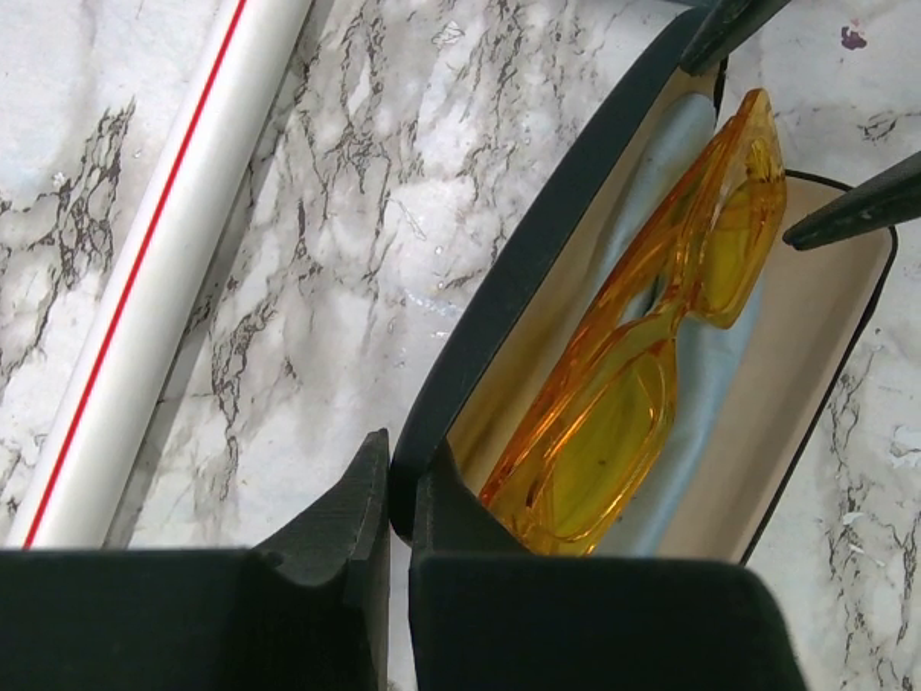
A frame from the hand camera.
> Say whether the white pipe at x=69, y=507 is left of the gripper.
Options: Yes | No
Yes
